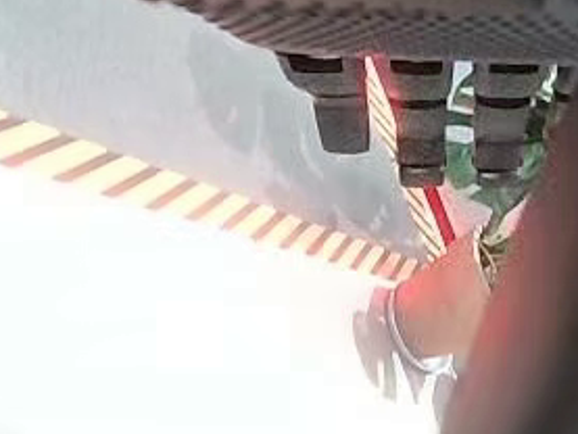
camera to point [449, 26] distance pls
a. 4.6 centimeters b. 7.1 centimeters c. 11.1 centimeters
b.
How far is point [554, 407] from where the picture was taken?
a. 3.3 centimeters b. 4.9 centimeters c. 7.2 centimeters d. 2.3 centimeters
b.
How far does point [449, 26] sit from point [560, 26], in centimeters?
1.3 centimeters
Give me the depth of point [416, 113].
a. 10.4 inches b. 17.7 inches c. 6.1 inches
c.
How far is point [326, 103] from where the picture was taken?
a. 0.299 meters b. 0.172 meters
b.
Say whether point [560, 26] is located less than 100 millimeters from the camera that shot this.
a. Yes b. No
a.
